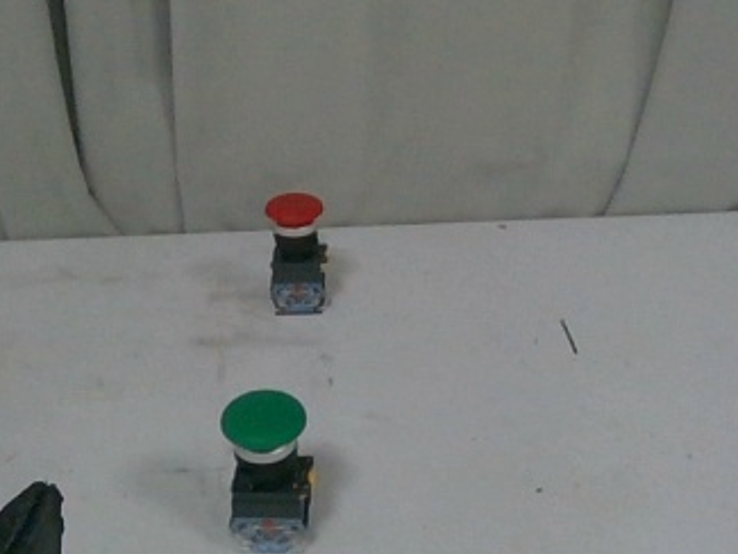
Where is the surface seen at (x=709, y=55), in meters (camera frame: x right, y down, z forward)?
(0.233, -0.152, 0.631)

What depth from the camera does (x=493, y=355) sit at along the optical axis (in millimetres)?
567

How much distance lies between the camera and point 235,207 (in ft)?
2.274

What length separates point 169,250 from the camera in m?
0.684

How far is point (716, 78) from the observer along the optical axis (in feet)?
2.112

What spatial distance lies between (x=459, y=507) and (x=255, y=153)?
0.319m

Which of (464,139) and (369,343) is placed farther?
(464,139)

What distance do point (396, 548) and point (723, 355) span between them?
0.260 metres

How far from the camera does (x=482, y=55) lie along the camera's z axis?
62.6cm

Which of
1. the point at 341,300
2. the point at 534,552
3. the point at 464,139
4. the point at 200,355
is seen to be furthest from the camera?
the point at 464,139

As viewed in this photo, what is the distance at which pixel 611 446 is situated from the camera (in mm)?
495

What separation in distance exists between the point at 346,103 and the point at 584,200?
0.677 ft

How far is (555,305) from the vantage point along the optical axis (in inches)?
24.25

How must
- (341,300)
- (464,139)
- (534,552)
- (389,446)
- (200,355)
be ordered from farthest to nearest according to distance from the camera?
1. (464,139)
2. (341,300)
3. (200,355)
4. (389,446)
5. (534,552)

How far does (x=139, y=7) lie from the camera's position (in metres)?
0.584

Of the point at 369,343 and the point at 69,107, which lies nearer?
the point at 369,343

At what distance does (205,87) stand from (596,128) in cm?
28.2

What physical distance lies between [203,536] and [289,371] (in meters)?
0.139

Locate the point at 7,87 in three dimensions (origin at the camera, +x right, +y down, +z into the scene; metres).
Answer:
(-0.244, -0.128, 0.600)

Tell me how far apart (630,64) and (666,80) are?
28mm

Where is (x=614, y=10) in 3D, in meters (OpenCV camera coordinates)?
(0.164, -0.179, 0.615)

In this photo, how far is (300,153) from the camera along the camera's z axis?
0.665 meters

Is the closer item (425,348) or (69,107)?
(425,348)
